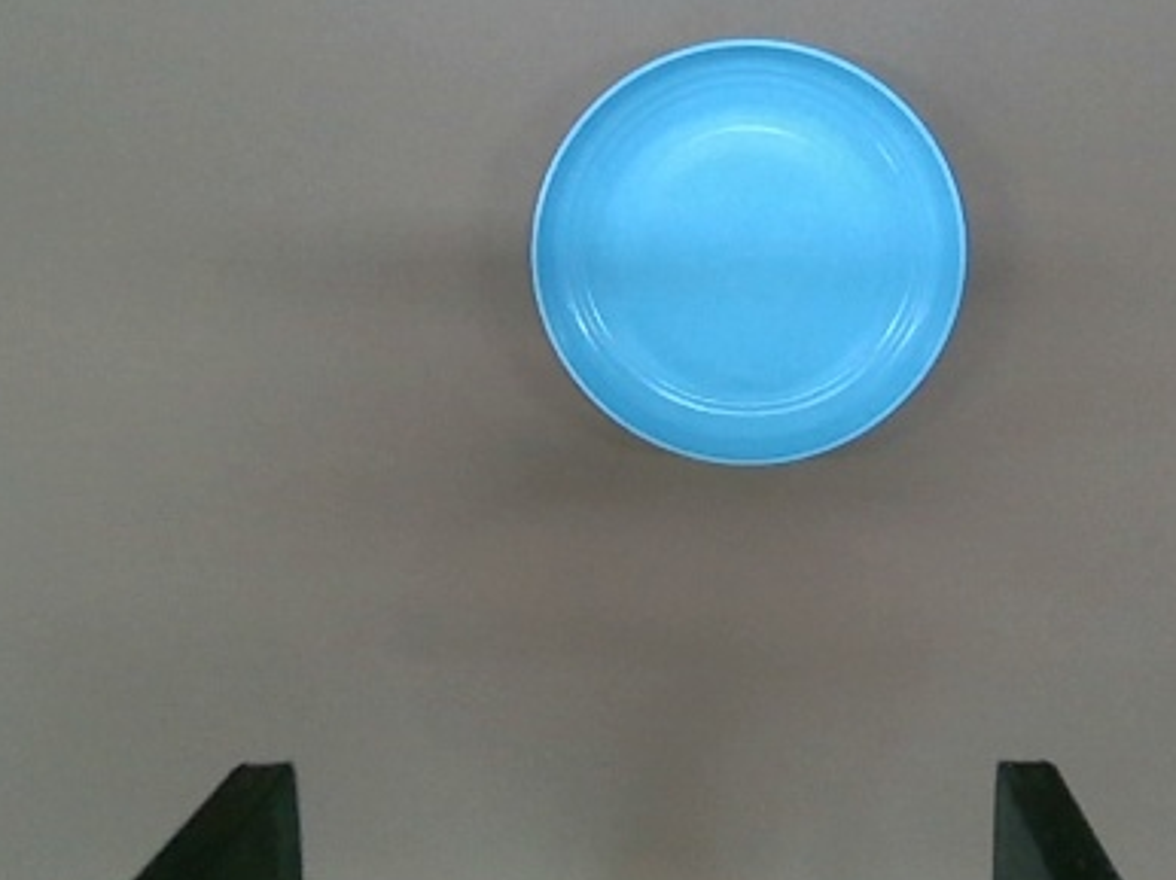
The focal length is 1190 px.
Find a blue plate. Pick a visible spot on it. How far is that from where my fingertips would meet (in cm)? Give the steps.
Where the fingertips would meet: pixel (651, 788), depth ~ 16.4 cm
Blue plate: pixel (747, 223), depth ~ 55.3 cm
Ahead = object depth - fingertip depth = 55.3 - 16.4 = 38.9 cm
Right of the fingertips ~ 2.1 cm
Down from the fingertips ~ -11.8 cm
Total distance = sqrt(ahead**2 + right**2 + down**2) = sqrt(38.9**2 + 2.1**2 + (-11.8)**2) = 40.7 cm
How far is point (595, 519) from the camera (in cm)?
59.9
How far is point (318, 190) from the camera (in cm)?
55.3
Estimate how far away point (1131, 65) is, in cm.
53.9
